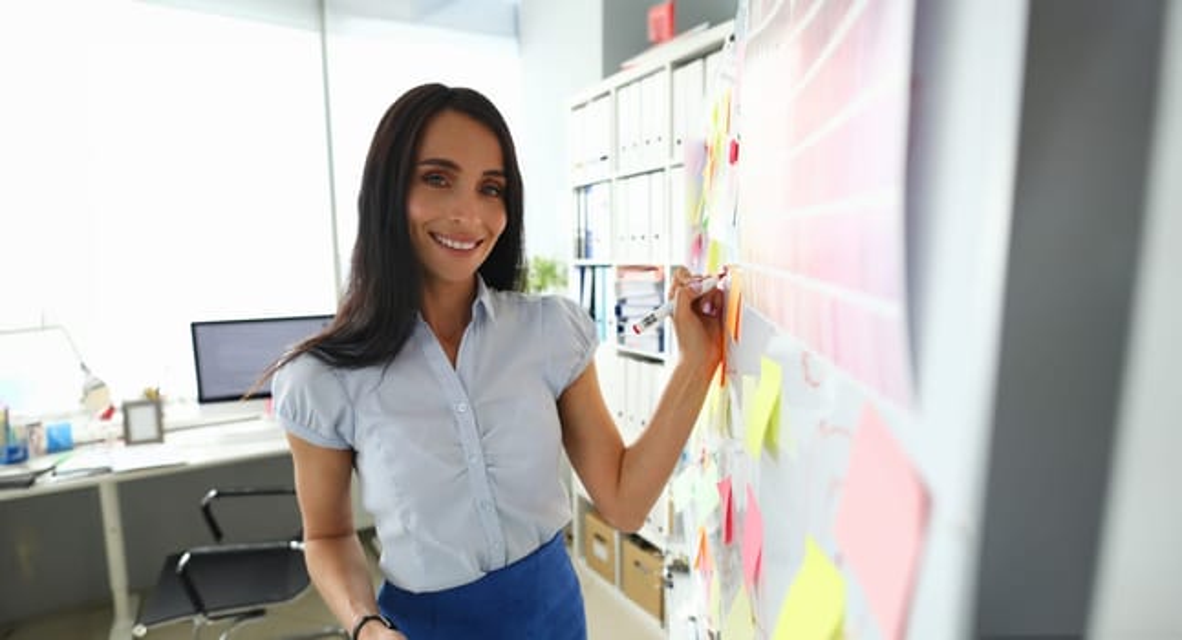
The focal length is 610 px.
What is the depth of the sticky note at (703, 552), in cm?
89.6
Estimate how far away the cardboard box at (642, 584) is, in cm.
234.0
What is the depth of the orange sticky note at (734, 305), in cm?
74.6
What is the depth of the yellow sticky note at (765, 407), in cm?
55.6
